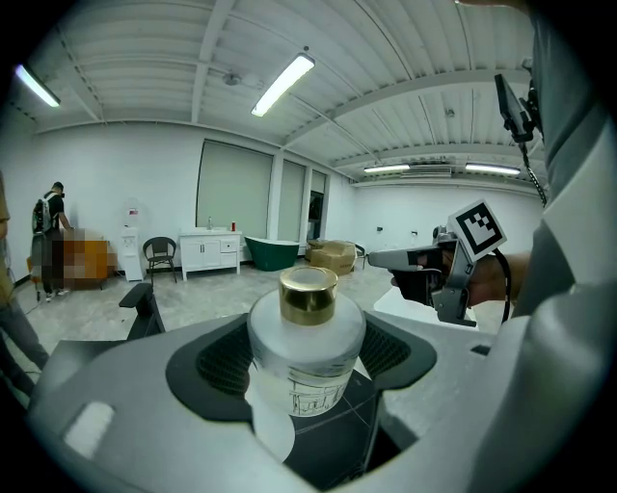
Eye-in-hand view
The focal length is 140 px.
Prompt: how far away is the surface at (273, 200) from the camera in this shot
[cm]
Response: 340 centimetres.

Prompt: How far away does the surface at (253, 265) sit from the point where this was shot? [cm]
Response: 319 centimetres.

Prompt: What's the depth to the surface at (307, 230)? [cm]
Response: 462 centimetres.

Prompt: Work out whether the surface at (265, 168) or the surface at (386, 297) is the more distant one.
Response: The surface at (265, 168).

Prompt: What's the distance from my viewpoint to the surface at (302, 124)? [cm]
Response: 237 centimetres.

Prompt: Give the depth of the surface at (279, 170) relative to the camera. [cm]
Response: 333 centimetres.

